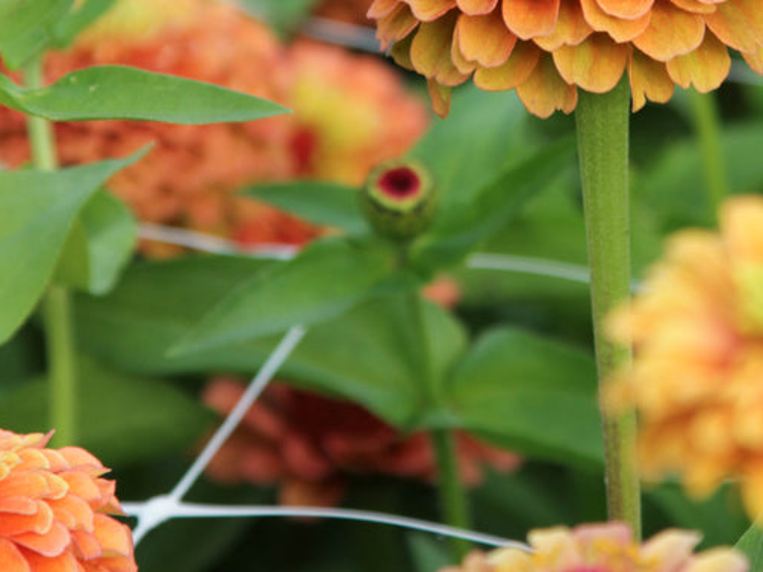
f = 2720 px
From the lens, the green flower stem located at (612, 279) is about 44 cm away.
